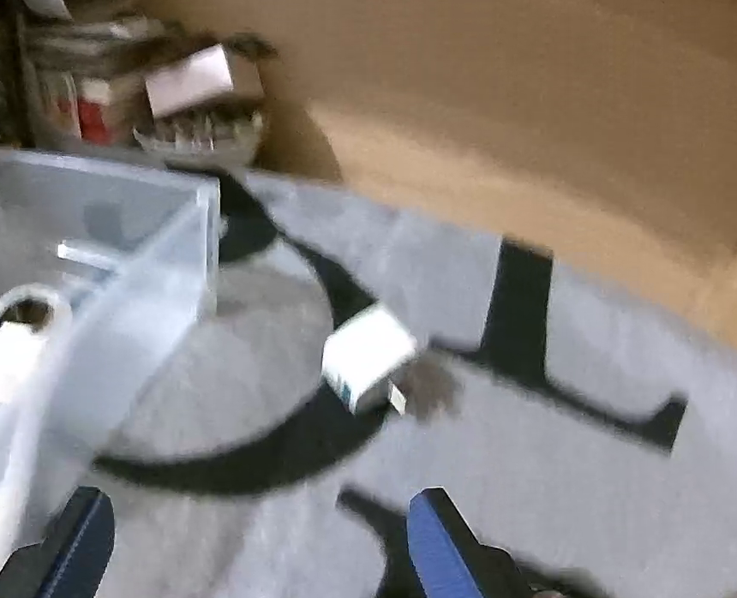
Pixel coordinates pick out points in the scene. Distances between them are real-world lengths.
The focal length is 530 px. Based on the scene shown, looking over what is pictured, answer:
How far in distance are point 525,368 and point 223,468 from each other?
0.179 meters

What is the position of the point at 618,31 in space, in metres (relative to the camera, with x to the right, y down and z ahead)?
(0.198, -0.204, 0.333)

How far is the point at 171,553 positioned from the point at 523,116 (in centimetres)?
38.4

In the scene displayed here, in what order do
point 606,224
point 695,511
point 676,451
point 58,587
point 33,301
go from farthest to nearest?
point 606,224 > point 676,451 > point 695,511 > point 33,301 > point 58,587

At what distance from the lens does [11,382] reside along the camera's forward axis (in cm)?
18.4

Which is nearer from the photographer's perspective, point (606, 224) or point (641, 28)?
point (641, 28)

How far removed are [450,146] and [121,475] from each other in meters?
0.350

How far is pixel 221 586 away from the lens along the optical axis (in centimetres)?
16.9

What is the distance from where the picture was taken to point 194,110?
381 millimetres

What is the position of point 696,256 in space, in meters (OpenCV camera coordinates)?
(0.293, -0.046, 0.403)

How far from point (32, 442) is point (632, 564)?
0.858 ft

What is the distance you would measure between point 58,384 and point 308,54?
350 mm

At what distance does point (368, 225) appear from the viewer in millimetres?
380

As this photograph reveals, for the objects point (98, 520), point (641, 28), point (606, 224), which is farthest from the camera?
point (606, 224)

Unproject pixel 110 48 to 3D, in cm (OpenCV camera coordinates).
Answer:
(-17.6, -19.1, 32.4)

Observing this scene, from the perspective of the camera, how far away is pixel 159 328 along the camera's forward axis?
23.6cm

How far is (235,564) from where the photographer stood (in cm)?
17.7

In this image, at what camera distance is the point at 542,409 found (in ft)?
0.905

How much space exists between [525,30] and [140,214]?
12.10 inches

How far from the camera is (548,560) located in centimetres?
20.3

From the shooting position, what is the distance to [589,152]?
1.294 ft

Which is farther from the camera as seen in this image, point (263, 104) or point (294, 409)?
point (263, 104)

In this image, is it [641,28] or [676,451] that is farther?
[641,28]
